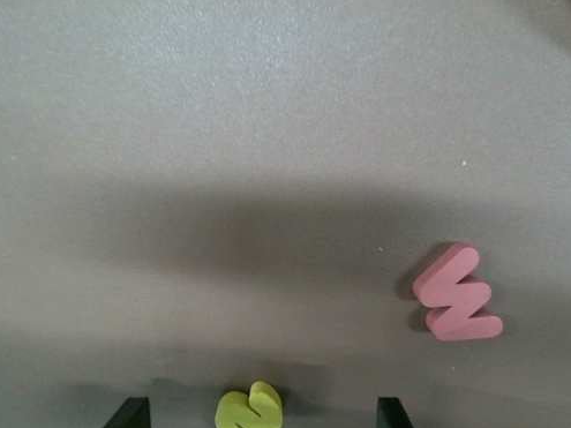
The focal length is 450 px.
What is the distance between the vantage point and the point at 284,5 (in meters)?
0.141

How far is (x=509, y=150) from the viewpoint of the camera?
0.492ft

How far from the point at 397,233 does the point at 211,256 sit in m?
0.065

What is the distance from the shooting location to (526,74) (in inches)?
5.74

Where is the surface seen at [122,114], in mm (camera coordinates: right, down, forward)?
(-52, -32, 146)

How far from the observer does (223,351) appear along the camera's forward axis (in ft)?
0.531

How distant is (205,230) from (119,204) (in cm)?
3.0

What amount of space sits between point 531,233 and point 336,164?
0.074 metres

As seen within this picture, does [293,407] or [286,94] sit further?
[293,407]

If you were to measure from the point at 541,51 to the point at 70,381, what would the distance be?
199 mm

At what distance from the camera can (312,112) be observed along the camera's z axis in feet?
0.481

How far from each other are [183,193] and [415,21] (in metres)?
0.092

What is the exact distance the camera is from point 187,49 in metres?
0.142

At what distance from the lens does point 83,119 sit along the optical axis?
0.477 feet

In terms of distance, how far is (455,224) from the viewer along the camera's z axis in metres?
0.155

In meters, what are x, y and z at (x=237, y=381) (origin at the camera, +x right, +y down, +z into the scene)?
(-0.018, 0.063, 0.164)

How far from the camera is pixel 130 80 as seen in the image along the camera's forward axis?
14.4 cm

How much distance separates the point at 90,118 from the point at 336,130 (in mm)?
79

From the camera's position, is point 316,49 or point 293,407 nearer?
point 316,49

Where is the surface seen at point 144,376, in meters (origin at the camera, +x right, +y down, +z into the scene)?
(-0.052, 0.061, 0.163)

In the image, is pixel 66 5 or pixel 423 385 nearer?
pixel 66 5
